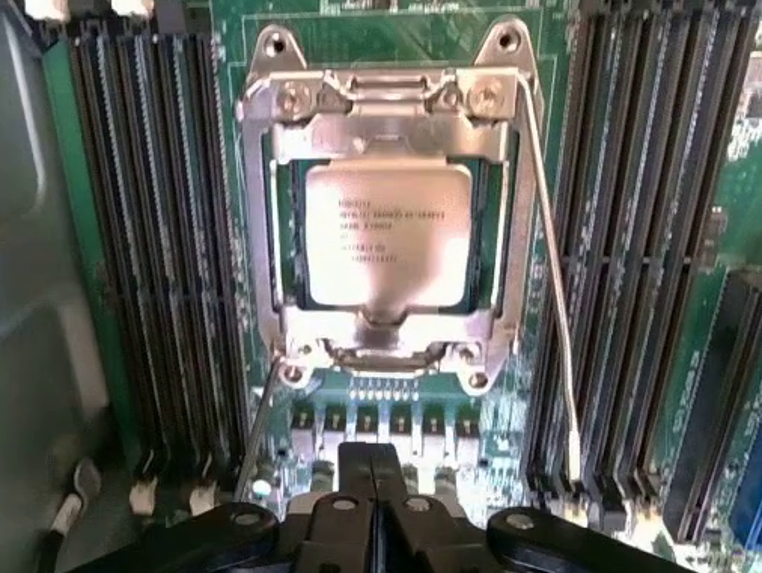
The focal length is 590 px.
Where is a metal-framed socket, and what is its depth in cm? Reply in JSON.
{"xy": [264, 248], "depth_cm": 16.7}
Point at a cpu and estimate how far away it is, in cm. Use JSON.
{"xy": [386, 234], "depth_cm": 15.6}
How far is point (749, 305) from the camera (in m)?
0.151
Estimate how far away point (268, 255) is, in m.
0.168
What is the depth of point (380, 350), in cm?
17.2
